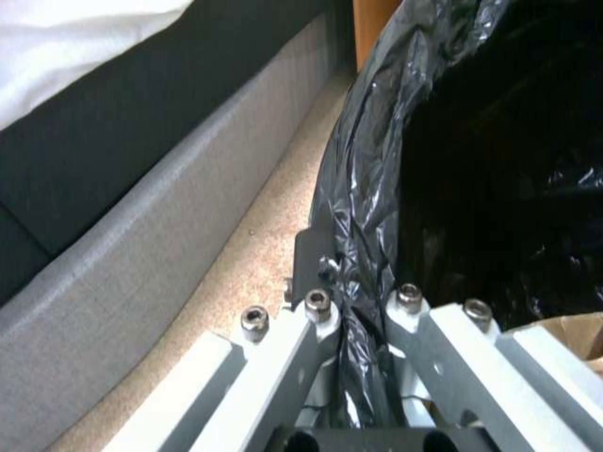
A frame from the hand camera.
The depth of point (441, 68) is 13 centimeters.
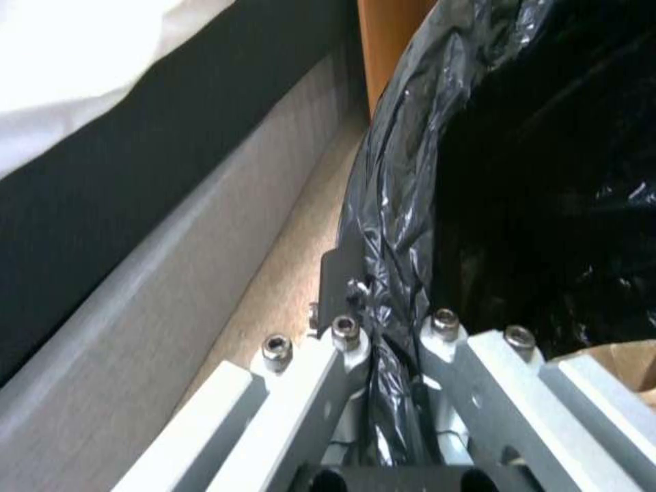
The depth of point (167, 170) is 42 centimeters.
